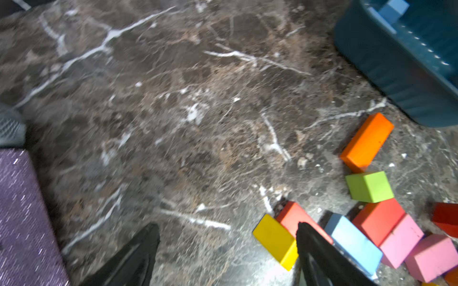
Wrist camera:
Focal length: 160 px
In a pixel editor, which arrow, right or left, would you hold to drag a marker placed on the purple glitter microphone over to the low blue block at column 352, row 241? right
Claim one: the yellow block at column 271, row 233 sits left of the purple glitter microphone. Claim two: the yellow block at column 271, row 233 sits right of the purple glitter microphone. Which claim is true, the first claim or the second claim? the second claim
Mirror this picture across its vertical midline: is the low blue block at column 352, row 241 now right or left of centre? left
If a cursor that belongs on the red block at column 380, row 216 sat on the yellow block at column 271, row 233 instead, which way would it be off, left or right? left
